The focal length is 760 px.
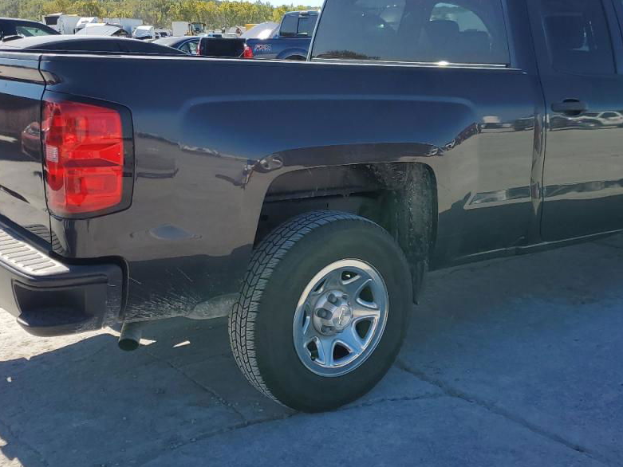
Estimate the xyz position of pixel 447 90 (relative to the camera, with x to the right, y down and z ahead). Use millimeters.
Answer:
(618, -653, 3436)

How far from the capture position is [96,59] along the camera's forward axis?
2609 millimetres

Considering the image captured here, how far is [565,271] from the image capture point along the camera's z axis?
17.8ft

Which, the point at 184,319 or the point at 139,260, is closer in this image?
the point at 139,260

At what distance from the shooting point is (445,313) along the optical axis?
4.62 metres

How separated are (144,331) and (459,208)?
1909mm

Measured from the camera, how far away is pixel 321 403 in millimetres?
3306

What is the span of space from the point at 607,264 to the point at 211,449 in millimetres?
3671

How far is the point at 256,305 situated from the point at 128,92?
0.96 metres

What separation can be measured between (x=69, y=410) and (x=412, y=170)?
186 centimetres

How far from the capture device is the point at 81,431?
128 inches

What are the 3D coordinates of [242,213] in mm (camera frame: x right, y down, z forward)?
(-264, -79, 2942)

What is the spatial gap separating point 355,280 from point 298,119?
0.76 metres

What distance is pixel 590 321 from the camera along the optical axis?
4460 millimetres

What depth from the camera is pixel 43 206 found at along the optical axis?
8.98ft

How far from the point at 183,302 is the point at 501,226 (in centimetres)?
170

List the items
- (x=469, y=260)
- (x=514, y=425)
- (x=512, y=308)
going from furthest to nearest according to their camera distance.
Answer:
(x=512, y=308), (x=469, y=260), (x=514, y=425)

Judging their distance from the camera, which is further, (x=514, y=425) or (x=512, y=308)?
(x=512, y=308)

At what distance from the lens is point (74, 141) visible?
2.58 metres

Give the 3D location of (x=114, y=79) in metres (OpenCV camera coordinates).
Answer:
(-0.67, -0.52, 2.61)

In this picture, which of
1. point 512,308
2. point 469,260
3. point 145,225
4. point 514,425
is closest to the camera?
point 145,225

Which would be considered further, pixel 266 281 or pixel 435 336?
pixel 435 336

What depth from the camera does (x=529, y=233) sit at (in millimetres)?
3940
